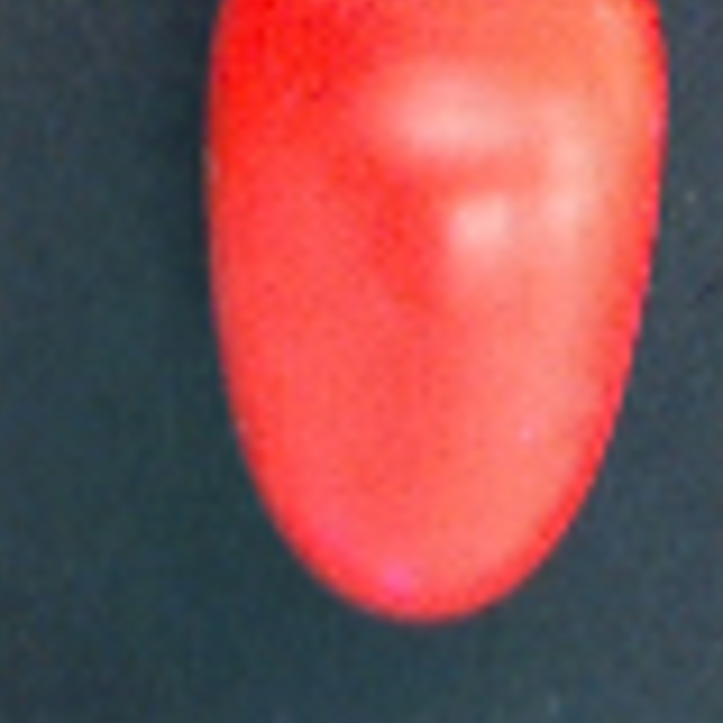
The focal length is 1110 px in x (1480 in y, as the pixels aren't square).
the tomato at (x=434, y=242) observed depth:
11.7 cm
the point at (x=114, y=388) camera distance:
16.7 cm
camera range to the point at (x=77, y=544):
17.7 cm
